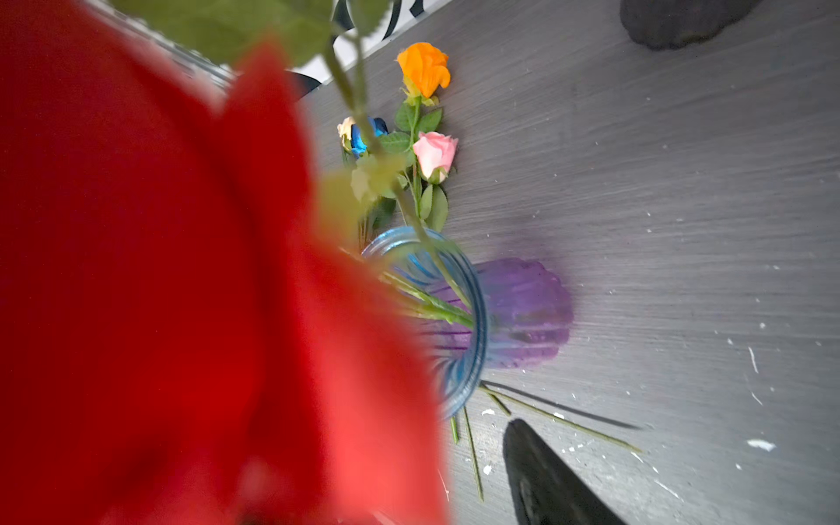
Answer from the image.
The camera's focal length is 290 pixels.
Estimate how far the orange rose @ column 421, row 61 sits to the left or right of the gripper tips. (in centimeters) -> right: 2.8 cm
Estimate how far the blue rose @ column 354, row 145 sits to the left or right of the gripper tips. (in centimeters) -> left: 7.4 cm
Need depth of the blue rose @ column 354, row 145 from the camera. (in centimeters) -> 46.9 cm
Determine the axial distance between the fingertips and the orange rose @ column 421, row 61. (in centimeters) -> 39.5 cm
